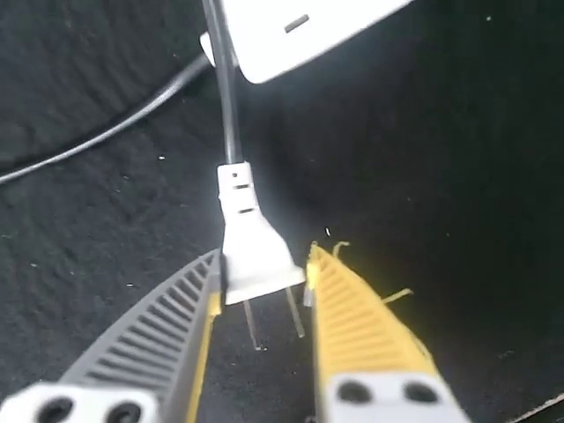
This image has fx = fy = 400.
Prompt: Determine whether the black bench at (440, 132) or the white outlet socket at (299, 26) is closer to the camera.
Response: The white outlet socket.

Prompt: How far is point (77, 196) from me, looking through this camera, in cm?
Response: 14.3 cm.

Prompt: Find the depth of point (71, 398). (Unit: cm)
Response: 7.1 cm.

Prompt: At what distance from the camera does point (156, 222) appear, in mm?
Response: 146 mm.

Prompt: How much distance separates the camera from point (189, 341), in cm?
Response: 9.0 cm.

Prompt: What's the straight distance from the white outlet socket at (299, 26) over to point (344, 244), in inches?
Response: 3.0 in.

